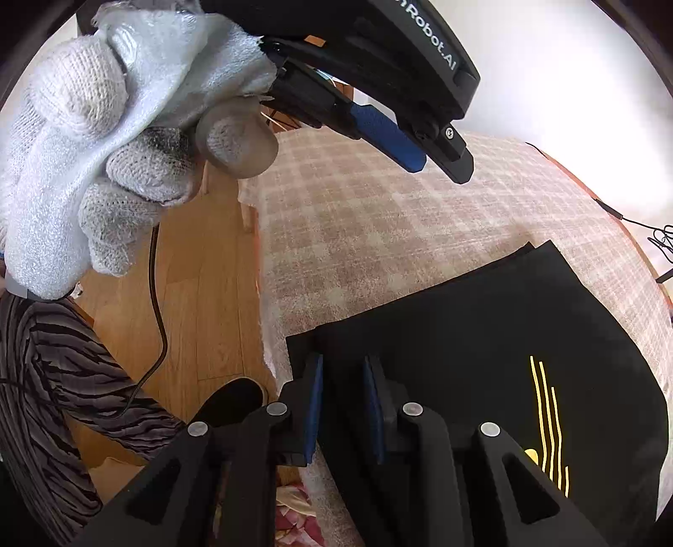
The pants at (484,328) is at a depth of 13.1 centimetres.
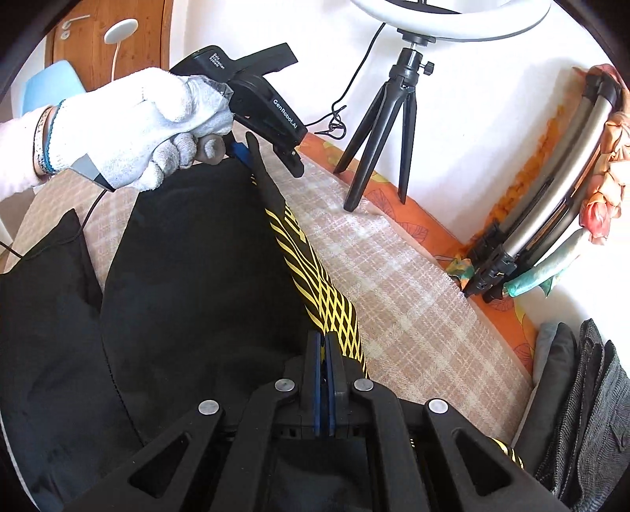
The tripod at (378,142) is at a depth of 22.6 centimetres.
